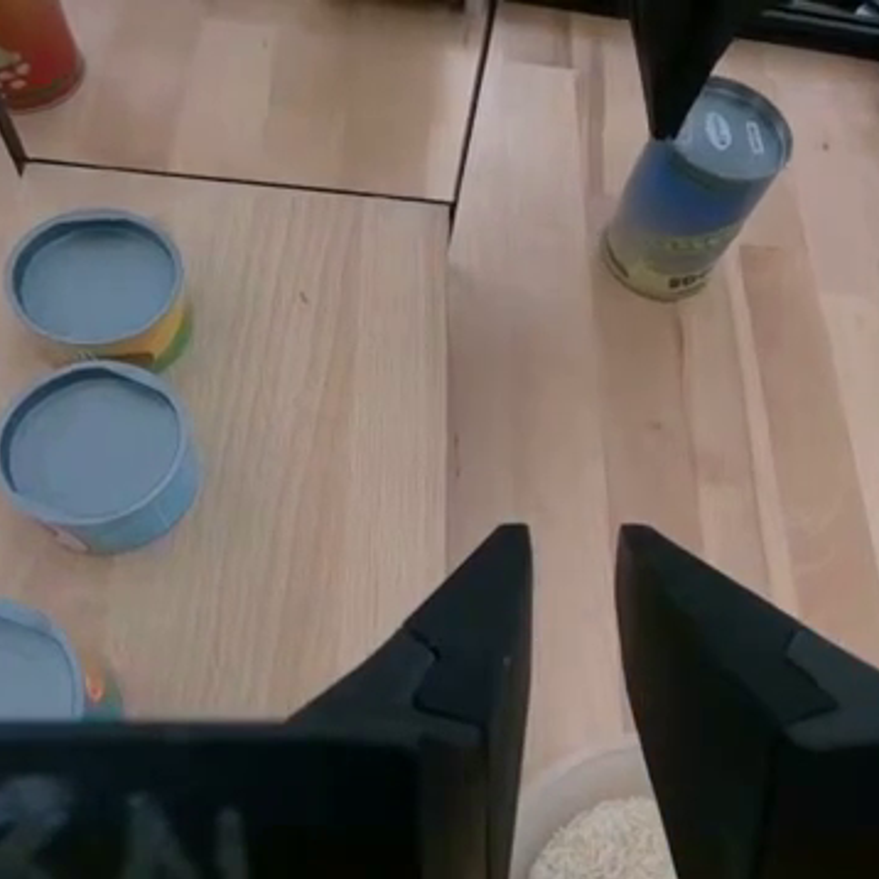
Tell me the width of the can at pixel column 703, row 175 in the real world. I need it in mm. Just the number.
59
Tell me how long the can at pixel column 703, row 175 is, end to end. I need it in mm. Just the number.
115
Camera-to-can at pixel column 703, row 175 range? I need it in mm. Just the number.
372
